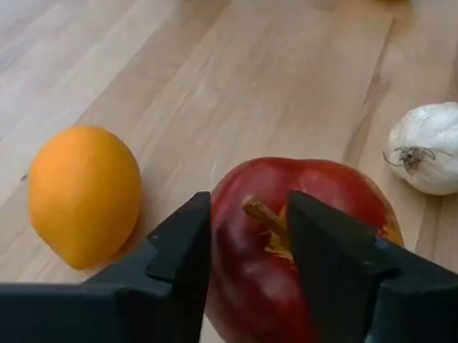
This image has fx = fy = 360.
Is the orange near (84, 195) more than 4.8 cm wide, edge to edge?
Yes

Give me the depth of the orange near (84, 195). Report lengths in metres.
Looks like 0.166 m.

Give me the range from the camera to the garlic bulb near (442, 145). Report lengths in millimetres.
162 mm from the camera.

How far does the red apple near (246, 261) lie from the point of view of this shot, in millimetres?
I'd say 103 mm.

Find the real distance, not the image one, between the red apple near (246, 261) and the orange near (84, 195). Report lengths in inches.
My estimate is 3.7 in.

